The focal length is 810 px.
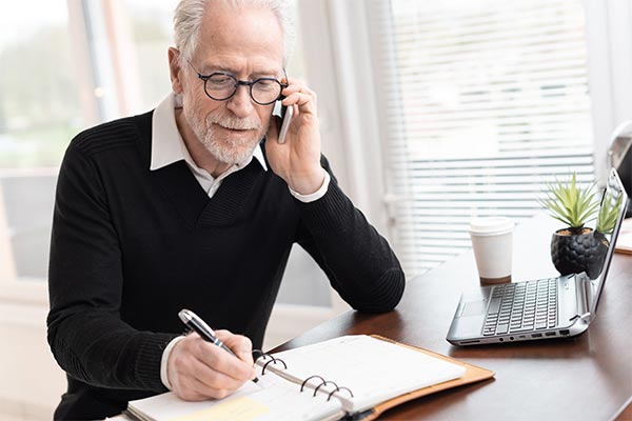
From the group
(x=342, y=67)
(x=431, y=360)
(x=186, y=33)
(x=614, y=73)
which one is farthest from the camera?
(x=342, y=67)

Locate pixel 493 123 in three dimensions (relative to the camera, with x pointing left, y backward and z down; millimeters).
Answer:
(-609, -2768, -298)

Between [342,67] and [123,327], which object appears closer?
[123,327]

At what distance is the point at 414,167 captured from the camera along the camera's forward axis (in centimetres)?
298

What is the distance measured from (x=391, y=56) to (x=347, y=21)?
20 cm

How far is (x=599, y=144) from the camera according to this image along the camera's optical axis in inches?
99.2

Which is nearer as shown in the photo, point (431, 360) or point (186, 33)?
point (431, 360)

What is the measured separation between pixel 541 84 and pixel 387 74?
573mm

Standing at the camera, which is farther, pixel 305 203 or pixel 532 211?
pixel 532 211

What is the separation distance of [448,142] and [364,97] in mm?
348

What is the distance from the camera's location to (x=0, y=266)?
4285mm

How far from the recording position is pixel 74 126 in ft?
12.7

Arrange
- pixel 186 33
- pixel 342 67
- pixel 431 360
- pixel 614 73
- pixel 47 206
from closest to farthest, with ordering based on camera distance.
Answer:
pixel 431 360, pixel 186 33, pixel 614 73, pixel 342 67, pixel 47 206

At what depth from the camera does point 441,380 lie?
1156 millimetres

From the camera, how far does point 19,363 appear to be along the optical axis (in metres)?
3.94

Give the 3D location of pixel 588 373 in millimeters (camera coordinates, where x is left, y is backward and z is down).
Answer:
(-392, -1160, 234)

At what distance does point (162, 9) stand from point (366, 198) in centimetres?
119

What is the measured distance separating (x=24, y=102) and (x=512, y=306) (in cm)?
321

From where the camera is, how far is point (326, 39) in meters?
2.92

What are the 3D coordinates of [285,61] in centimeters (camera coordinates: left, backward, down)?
(6, -171, -32)

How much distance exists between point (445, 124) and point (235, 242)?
52.5 inches

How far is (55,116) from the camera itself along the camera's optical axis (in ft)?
12.8

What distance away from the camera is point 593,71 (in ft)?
8.09
